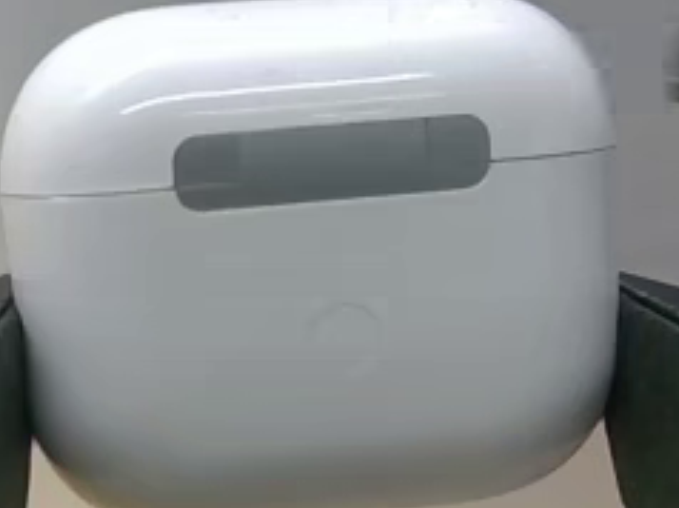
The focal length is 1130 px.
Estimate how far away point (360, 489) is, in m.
0.092
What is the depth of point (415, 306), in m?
0.088
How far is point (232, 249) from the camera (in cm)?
8.7
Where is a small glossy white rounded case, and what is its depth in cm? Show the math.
Pixel: (312, 246)
Opposite edges: (13, 281), (610, 235)
Size in pixels = √((610 − 13)² + (281 − 235)²) = 599 px
True size ≈ 4.8 cm
Distance from the camera = focal length × true size ÷ size in pixels = 1130 × 4.8 ÷ 599 = 9.1 cm
